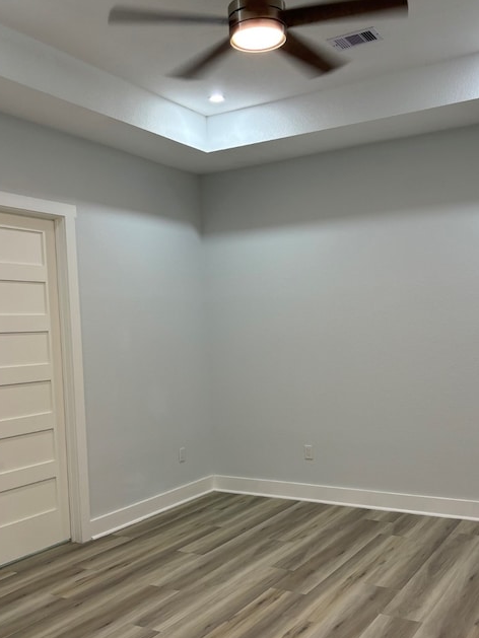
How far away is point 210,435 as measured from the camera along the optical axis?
18.9 feet

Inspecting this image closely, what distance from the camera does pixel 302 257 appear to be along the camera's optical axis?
5.33m

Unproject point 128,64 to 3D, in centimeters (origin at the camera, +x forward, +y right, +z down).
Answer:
(400, -67, -152)

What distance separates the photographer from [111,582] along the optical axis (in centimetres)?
365

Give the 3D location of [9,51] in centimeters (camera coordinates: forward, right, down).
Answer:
(350, -120, -140)

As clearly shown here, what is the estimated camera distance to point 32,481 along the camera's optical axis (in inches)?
164

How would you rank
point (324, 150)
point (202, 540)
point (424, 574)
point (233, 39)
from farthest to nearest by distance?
point (324, 150)
point (202, 540)
point (424, 574)
point (233, 39)

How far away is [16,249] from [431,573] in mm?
3207

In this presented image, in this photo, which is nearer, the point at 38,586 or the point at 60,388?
the point at 38,586

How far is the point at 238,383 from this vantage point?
5651 millimetres

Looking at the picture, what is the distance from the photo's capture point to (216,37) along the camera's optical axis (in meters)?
3.73

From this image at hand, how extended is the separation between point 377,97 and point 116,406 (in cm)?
281

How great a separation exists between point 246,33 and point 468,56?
182 cm

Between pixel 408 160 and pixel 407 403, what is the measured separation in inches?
71.5

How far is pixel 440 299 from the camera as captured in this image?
4736mm

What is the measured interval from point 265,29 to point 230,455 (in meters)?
3.71

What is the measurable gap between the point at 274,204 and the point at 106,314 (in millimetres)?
1742

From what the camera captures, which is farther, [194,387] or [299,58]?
[194,387]

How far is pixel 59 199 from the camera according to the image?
14.4 feet

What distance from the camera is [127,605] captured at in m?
3.34

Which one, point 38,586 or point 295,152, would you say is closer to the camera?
point 38,586

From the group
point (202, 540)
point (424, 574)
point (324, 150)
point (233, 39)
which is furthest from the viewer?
point (324, 150)

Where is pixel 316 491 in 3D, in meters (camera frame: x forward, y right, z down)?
(5.22, 0.63, 1.42)
